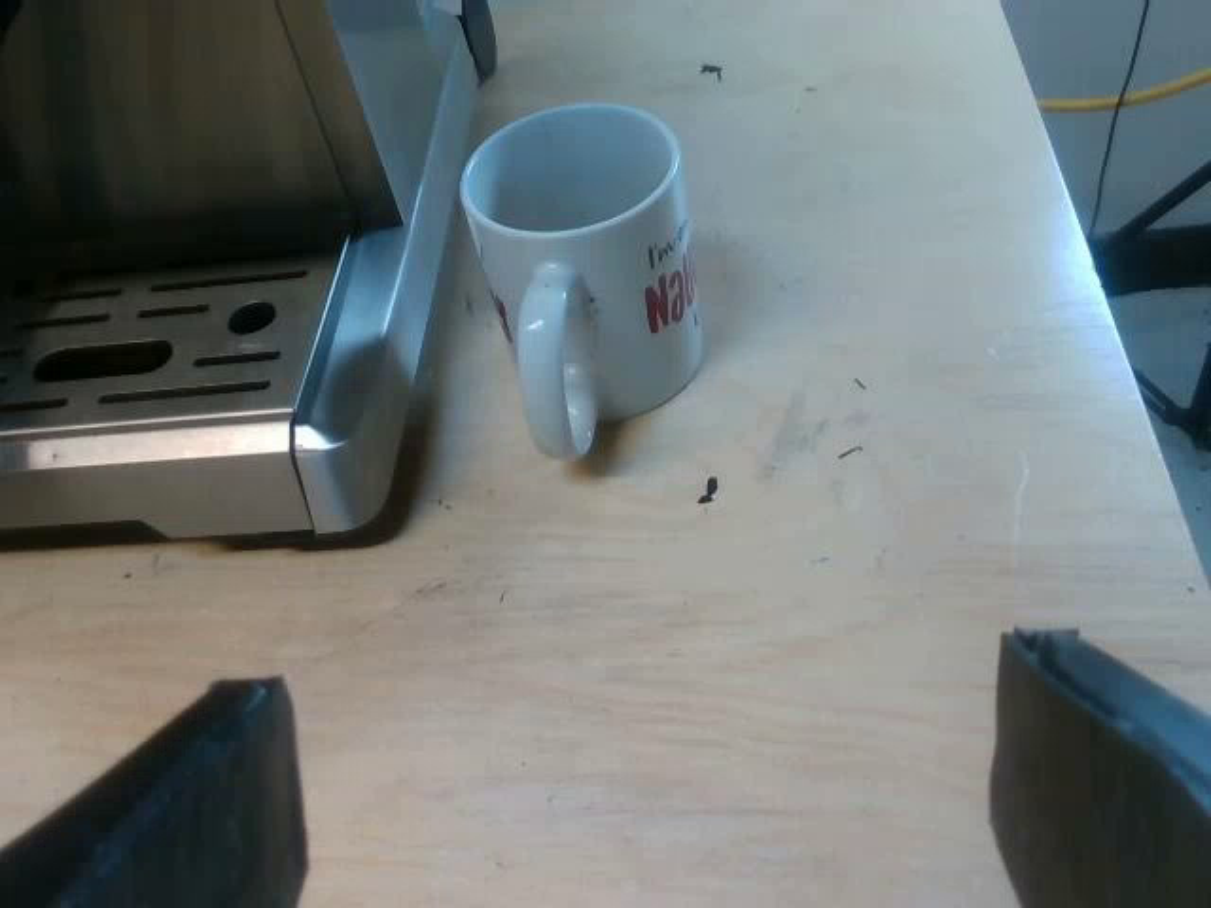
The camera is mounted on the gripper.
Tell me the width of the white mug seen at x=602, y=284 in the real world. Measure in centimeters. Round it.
8 centimeters
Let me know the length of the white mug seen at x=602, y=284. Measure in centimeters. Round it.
12 centimeters
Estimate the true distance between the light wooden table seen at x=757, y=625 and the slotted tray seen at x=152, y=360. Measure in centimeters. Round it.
25 centimeters
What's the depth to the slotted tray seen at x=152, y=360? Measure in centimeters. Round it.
45 centimeters
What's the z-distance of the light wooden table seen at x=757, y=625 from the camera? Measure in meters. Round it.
0.39 meters
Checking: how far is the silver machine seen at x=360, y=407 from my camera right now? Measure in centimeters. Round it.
42 centimeters
